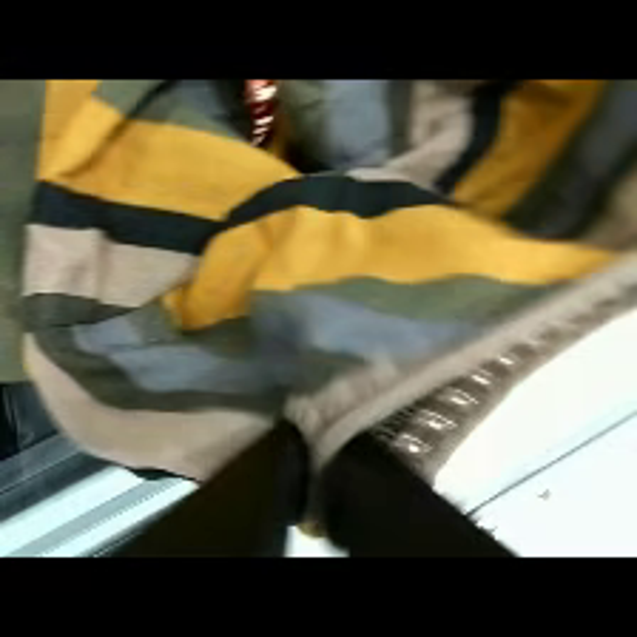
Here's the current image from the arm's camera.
The difference in camera distance, the spot at (584, 473) minus the spot at (61, 166), is one hundred fifty-seven millimetres.
Measured from the camera, the spot at (32, 450) is two hundred eighty-nine millimetres away.
The distance from the camera to the spot at (18, 371) is two hundred sixty-eight millimetres.
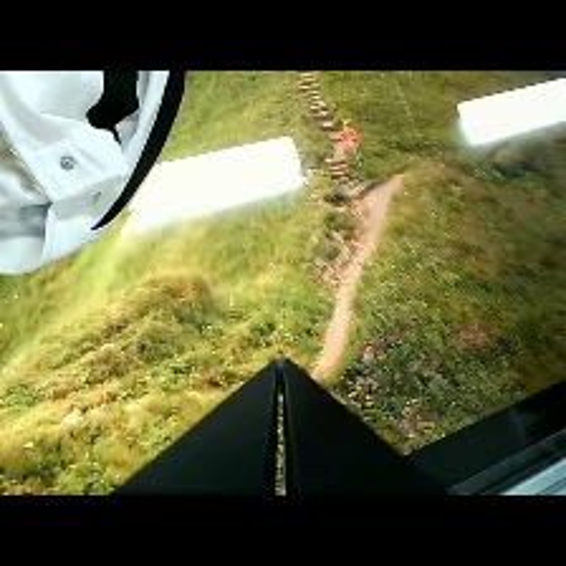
The difference in camera distance, the spot at (453, 299) minus the spot at (51, 349), is one hundred ten millimetres.
Measured from the camera, the spot at (307, 332) is five hundred fourteen millimetres away.
The distance from the camera to the spot at (150, 246) is four hundred ninety-two millimetres.
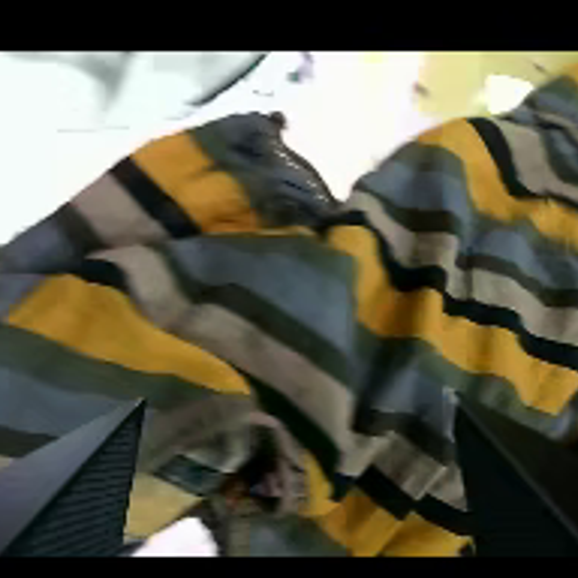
Measured from the camera, the spot at (513, 94) is four hundred sixty-six millimetres away.
The distance from the camera to the spot at (377, 152) is four hundred eighteen millimetres.
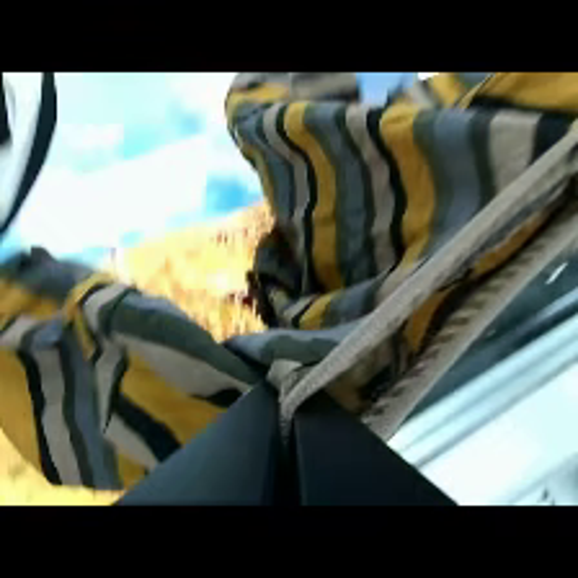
Measured from the camera, the spot at (519, 401) is six hundred twenty-six millimetres away.
The distance from the camera to the spot at (130, 94) is six hundred seven millimetres.
